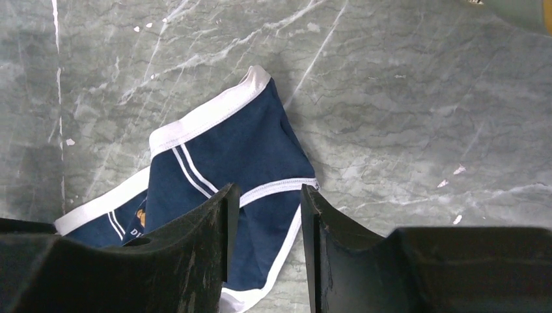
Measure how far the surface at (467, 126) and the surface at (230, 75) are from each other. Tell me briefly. 17.0 cm
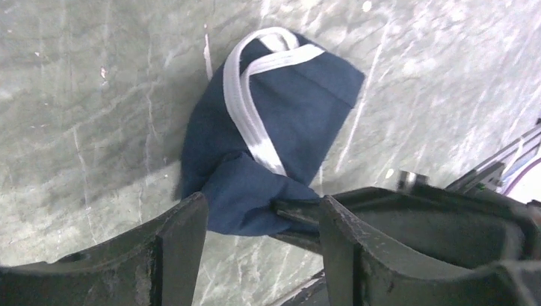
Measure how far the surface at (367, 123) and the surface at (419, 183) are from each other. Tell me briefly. 6.9 cm
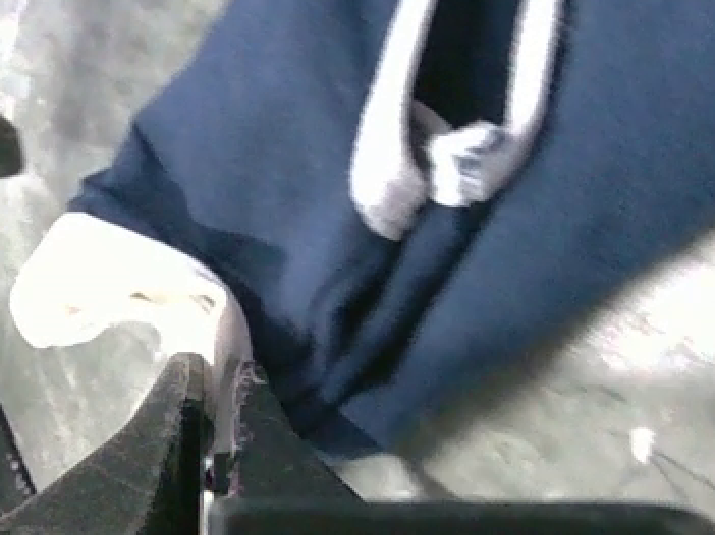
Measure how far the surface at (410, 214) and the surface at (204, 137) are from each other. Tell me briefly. 5.4 cm
